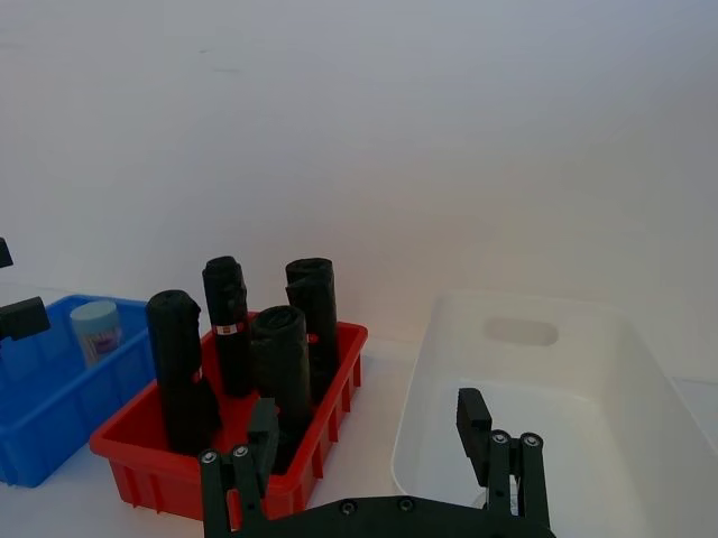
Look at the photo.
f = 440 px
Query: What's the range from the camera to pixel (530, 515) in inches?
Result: about 4.6 inches
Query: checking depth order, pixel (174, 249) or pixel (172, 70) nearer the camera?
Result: pixel (172, 70)
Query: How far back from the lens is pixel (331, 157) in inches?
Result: about 21.7 inches
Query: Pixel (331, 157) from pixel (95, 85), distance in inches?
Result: about 13.9 inches
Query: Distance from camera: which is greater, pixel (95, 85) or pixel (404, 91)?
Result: pixel (95, 85)
